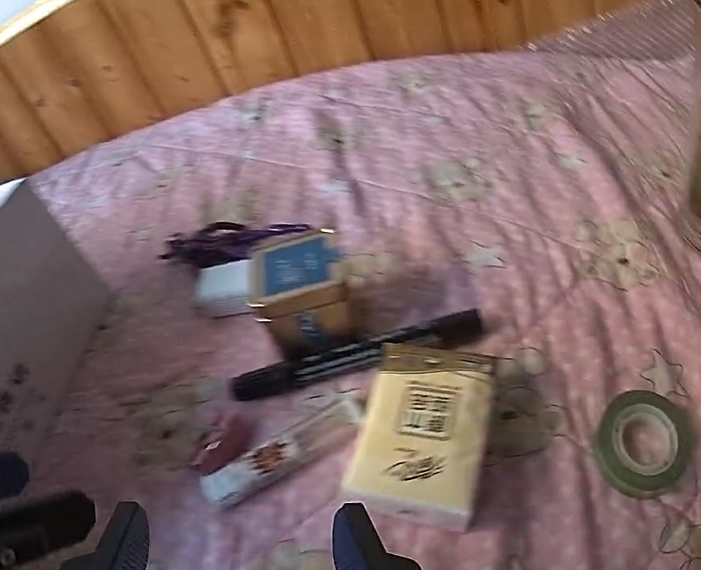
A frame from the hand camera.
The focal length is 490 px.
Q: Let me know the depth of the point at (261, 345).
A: 27.5 cm
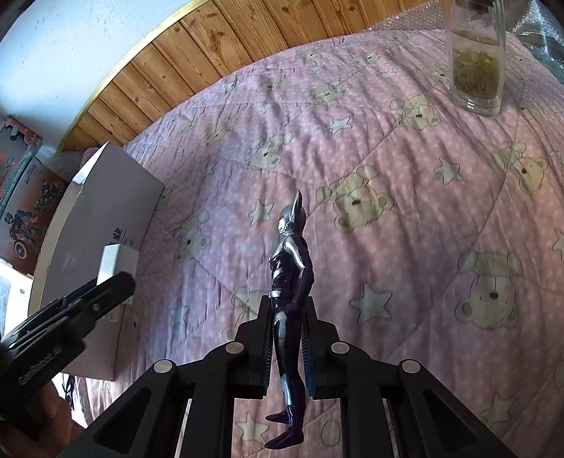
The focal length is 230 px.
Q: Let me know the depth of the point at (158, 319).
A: 21.2 cm
